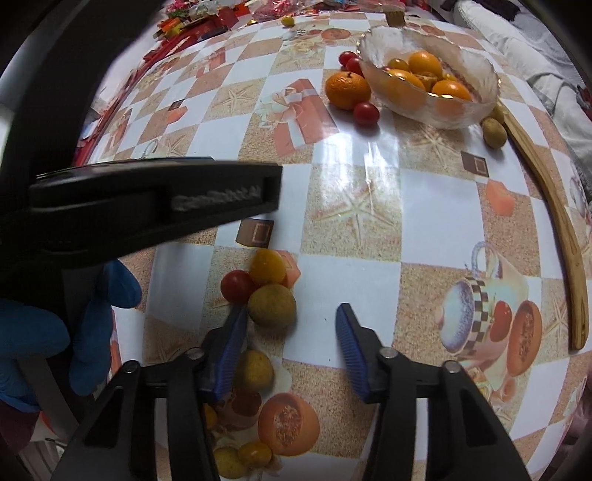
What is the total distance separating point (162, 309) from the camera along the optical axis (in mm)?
161

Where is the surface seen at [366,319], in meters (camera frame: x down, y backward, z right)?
(0.038, -0.121, 0.043)

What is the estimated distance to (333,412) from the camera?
0.112m

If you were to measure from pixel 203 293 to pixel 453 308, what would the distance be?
0.166 meters

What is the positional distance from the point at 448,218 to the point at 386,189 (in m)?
0.046

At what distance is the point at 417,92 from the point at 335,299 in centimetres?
14.1

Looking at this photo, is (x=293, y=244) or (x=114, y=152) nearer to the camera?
(x=293, y=244)

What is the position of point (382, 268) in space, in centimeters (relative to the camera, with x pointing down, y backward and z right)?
(0.9, -12.6, 5.4)

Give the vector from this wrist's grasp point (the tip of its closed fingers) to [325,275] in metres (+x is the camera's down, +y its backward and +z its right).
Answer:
(-0.023, -0.005, 0.019)

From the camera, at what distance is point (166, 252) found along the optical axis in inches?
6.77

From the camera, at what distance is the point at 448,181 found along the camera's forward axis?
0.125 m

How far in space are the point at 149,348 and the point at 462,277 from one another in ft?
0.791

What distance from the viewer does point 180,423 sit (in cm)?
4.4

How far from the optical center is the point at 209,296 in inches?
5.96

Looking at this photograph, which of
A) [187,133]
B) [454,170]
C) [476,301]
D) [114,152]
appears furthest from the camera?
[114,152]

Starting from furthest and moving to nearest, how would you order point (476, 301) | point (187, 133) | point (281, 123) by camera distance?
1. point (187, 133)
2. point (281, 123)
3. point (476, 301)

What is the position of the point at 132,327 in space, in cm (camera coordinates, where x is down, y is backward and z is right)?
(7.0, -16.7, -14.7)

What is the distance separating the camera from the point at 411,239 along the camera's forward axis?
12.5cm

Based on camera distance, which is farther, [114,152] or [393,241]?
[114,152]

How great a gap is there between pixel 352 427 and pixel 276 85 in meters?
0.298

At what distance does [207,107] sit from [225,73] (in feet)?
0.250

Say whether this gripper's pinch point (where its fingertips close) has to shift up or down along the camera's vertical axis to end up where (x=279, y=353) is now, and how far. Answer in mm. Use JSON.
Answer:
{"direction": "down", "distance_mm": 26}

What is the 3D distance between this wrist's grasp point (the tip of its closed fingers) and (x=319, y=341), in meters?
0.023

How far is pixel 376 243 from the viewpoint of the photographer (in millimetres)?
131

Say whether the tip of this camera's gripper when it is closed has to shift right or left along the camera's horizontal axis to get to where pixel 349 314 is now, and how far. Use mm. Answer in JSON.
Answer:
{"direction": "right", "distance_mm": 28}

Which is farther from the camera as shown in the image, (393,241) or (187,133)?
(187,133)

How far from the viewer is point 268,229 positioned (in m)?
0.151
